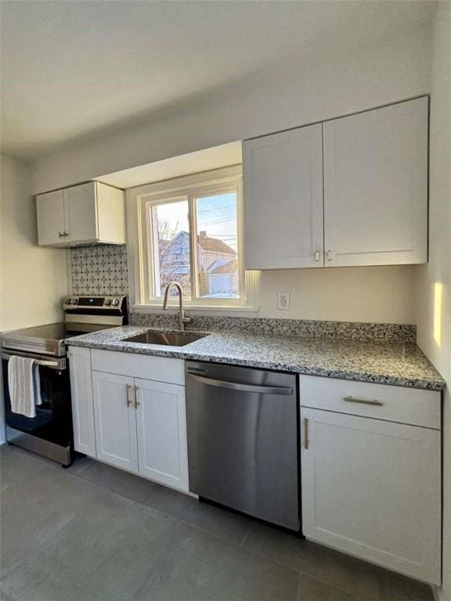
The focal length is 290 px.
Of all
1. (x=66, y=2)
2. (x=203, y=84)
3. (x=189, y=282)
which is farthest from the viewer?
(x=189, y=282)

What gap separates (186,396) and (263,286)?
0.88 metres

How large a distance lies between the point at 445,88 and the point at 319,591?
202 cm

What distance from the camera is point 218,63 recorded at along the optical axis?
1.43 meters

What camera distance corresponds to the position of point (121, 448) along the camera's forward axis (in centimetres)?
185

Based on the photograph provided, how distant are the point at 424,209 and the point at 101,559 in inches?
86.8

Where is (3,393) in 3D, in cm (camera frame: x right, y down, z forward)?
(-181, 76, 235)

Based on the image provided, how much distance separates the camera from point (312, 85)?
1479mm

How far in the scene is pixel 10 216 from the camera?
2.40 meters

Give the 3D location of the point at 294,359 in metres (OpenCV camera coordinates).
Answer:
(0.33, 0.28, 1.36)

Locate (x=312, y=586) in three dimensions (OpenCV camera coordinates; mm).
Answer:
(364, 1203, 1214)

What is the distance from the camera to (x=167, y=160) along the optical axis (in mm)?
1919

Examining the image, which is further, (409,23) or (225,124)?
(225,124)

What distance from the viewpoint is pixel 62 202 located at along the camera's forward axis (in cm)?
239

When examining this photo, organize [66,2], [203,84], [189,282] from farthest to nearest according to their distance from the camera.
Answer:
[189,282]
[203,84]
[66,2]

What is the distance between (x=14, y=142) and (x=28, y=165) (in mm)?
374

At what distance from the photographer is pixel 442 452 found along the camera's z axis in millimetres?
1086

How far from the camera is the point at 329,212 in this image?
147 centimetres

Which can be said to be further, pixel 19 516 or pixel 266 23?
pixel 19 516

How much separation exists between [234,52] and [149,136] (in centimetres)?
81

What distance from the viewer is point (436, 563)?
111cm

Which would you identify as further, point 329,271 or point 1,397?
point 1,397

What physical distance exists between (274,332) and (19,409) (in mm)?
1948
